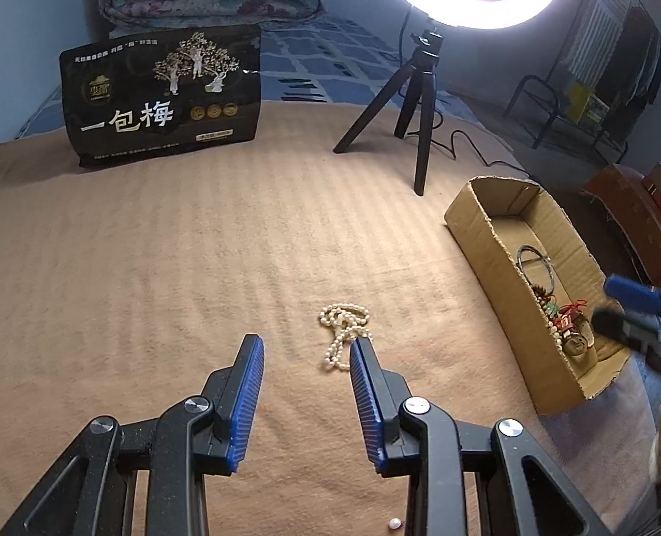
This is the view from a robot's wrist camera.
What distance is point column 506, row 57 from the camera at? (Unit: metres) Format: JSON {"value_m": 1.491}
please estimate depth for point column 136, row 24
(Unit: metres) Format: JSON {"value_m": 0.596}
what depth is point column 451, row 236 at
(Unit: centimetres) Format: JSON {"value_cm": 35.2}
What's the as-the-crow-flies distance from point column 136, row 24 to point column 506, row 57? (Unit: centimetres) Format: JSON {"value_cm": 203.7}
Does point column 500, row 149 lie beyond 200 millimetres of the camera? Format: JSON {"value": true}
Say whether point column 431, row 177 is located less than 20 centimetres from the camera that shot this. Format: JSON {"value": false}
